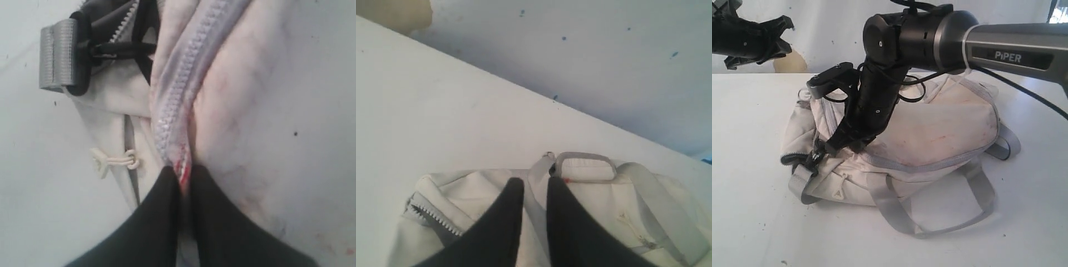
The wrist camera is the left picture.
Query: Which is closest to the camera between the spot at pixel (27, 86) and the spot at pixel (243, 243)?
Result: the spot at pixel (243, 243)
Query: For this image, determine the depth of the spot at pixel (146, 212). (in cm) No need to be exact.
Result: ~8 centimeters
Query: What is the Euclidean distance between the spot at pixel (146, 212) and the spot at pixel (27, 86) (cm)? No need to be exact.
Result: ~19 centimeters
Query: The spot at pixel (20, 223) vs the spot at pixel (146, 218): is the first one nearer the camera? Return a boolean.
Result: false
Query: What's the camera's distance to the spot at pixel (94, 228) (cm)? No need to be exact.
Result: ~22 centimeters
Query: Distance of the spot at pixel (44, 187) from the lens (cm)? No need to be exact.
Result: ~23 centimeters
